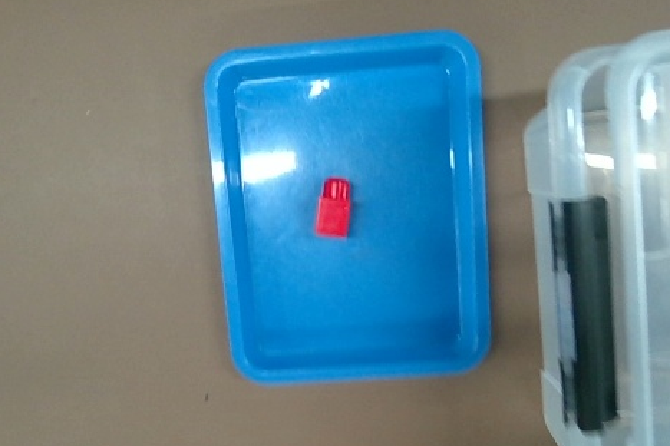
Operator: I'm wondering whether the blue tray is less wide than 40 cm.
Robot: Yes
Operator: Let me know the depth of the blue tray. (in centimetres) Just the number.
Robot: 55.4
